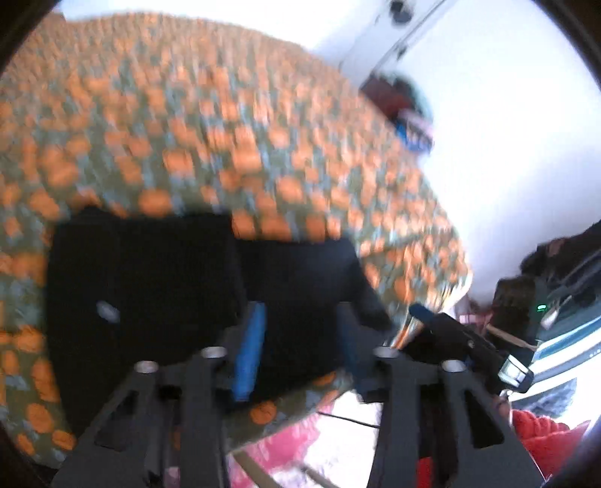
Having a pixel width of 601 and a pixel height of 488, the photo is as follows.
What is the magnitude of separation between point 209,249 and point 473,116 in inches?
88.87

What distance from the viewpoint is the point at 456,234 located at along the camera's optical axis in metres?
0.65

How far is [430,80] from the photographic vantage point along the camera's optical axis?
4.966 ft

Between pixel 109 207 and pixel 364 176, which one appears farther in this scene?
pixel 364 176

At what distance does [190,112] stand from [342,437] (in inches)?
40.65

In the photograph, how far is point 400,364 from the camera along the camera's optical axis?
0.234ft

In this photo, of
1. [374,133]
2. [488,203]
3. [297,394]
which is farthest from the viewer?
[488,203]

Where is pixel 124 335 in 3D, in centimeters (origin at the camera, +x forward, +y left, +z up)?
(16.0, 16.0, -8.1)

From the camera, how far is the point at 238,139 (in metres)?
0.37

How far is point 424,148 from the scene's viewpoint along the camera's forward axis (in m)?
1.58

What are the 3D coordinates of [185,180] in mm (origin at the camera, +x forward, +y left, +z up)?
(286, 156, 94)

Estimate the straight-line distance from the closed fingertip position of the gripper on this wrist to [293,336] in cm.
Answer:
12.5

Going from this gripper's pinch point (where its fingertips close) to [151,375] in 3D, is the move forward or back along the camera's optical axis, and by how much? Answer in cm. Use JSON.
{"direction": "back", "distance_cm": 7.0}

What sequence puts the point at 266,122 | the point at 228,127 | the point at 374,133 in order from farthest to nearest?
the point at 374,133 → the point at 266,122 → the point at 228,127

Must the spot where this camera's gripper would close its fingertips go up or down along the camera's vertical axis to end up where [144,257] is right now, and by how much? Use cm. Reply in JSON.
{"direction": "up", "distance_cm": 2.5}

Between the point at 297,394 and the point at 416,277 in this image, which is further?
the point at 416,277

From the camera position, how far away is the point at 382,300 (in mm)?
332

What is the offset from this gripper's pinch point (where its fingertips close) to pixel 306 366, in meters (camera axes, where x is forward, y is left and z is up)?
(0.092, -0.010, -0.090)

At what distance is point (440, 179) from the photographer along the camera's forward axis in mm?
1758

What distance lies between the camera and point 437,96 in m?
1.53

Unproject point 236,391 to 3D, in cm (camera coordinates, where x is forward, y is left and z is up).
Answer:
(6.6, 2.1, -4.9)

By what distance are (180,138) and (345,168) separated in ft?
1.12

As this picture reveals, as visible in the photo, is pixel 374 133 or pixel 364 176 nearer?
pixel 364 176

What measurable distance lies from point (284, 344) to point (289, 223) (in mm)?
168

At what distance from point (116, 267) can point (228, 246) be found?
0.13 m

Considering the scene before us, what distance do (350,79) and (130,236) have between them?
305.3cm

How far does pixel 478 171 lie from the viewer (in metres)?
1.44
